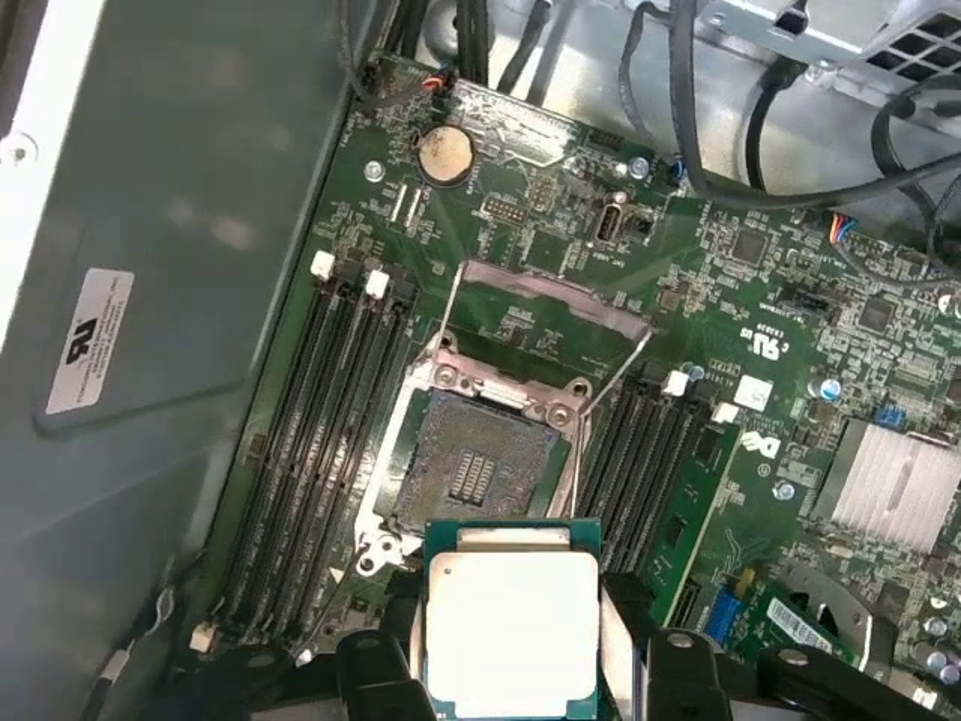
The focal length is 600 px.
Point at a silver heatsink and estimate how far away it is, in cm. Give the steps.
Position in the image: (892, 481)
Edges: (833, 465), (949, 506)
Apparent size = √((949 − 833)² + (506 − 465)²) = 123 px
Physical size ≈ 4.8 cm
Distance from the camera = focal length × physical size / apparent size = 600 × 4.8 / 123 = 23.4 cm
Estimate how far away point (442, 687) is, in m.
0.143
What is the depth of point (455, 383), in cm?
22.7
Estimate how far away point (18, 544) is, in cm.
12.1
